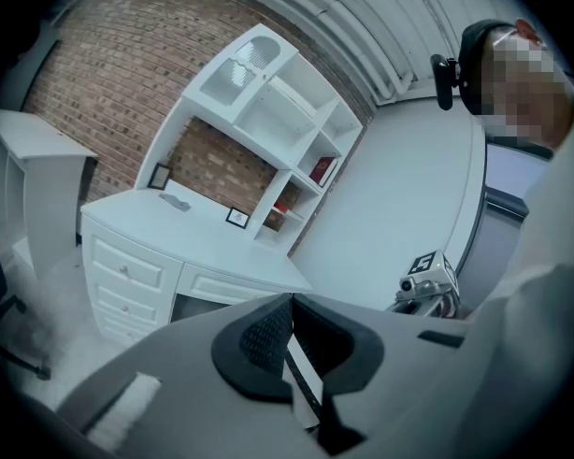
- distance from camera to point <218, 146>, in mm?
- About 825 mm from the camera.
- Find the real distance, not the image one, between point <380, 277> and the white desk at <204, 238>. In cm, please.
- Best guess: 102.5 cm.
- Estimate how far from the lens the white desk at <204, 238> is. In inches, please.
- The white desk at <204, 238> sits about 22.0 in away.
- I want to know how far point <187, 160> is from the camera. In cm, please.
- About 77.7 cm.
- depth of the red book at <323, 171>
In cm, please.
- Estimated at 88.9 cm.
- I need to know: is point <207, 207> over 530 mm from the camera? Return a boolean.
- True
